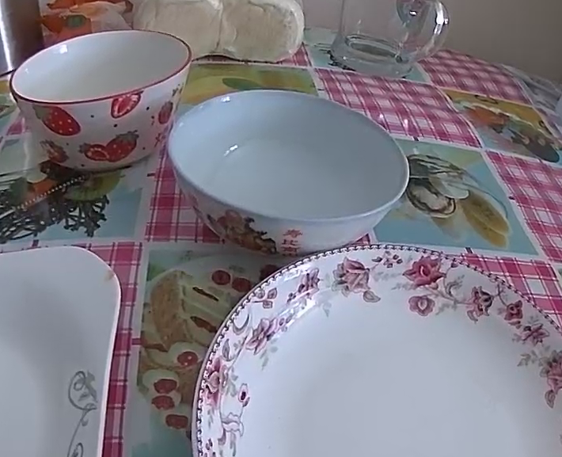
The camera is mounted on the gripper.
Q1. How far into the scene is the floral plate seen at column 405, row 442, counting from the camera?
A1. 17.9 cm

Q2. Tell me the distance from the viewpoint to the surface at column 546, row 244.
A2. 29.8 cm

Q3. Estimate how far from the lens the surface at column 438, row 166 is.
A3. 34.1 cm

